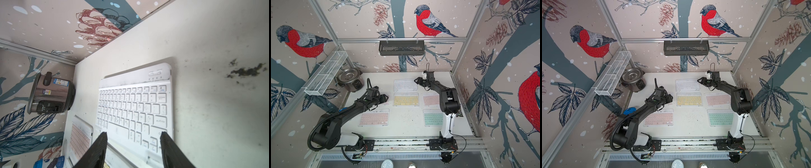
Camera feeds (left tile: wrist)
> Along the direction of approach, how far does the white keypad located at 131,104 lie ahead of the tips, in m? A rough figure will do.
0.10 metres
